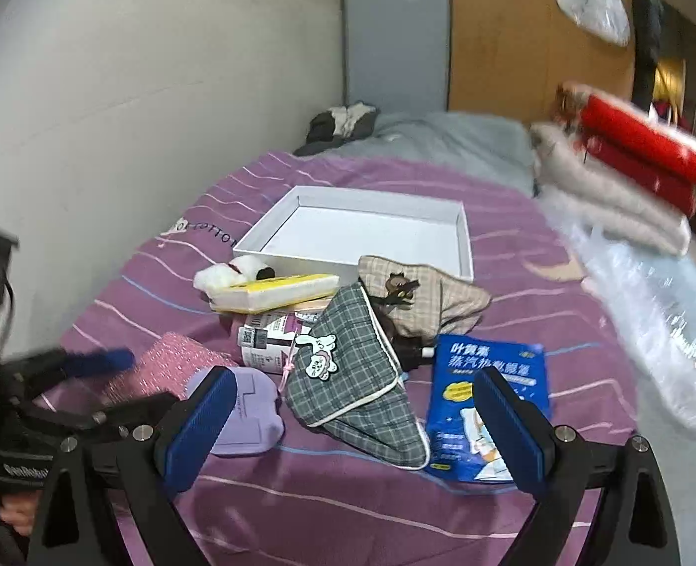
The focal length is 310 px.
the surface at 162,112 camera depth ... 43.1 cm
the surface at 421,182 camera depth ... 49.0 cm
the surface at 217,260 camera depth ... 35.4 cm
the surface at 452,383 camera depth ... 21.2 cm
